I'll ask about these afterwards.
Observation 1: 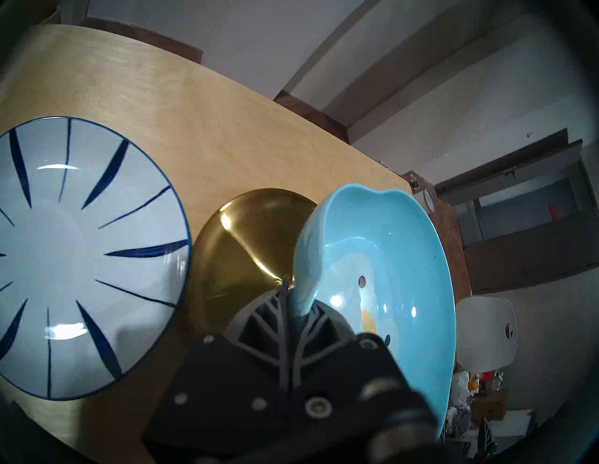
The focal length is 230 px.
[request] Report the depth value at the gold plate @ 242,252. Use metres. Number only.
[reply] 0.233
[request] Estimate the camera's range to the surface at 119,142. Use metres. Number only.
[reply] 0.161
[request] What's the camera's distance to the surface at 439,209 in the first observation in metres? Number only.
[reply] 2.979
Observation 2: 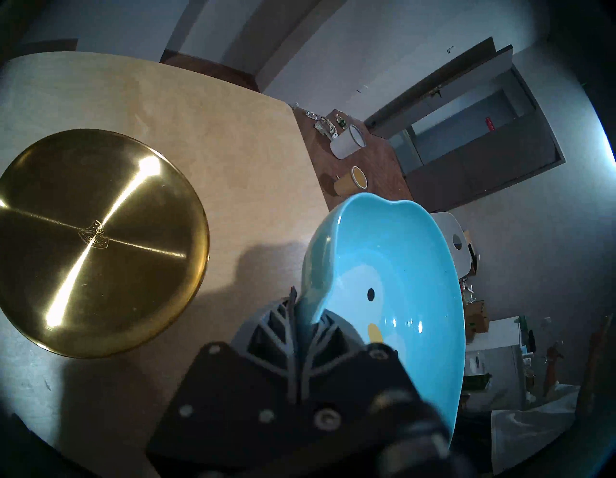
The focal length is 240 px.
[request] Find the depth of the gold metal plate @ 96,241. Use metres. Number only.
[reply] 0.201
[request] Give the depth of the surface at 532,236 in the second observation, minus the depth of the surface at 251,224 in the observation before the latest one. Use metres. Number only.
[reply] 2.415
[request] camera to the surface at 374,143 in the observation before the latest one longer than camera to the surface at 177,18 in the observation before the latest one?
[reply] Yes
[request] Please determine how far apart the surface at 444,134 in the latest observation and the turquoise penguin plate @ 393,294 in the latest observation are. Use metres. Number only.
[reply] 6.085
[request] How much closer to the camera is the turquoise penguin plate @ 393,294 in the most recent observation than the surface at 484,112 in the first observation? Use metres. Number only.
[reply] 1.295
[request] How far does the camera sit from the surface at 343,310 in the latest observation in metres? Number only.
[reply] 0.173
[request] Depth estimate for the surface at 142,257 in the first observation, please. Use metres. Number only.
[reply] 0.174
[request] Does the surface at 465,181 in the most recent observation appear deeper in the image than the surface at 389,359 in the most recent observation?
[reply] Yes
